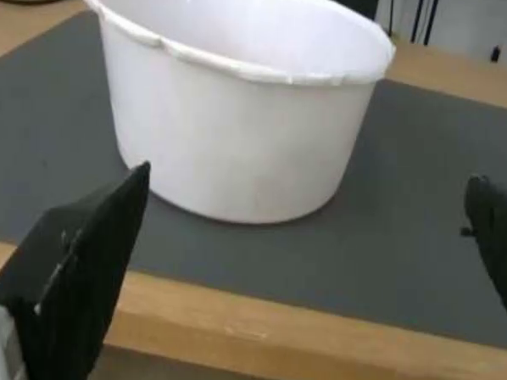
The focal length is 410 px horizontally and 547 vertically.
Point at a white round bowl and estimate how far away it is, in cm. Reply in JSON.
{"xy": [236, 90], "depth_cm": 23.1}
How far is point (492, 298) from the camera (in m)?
0.282
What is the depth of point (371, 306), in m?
0.255
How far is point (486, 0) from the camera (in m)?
2.828
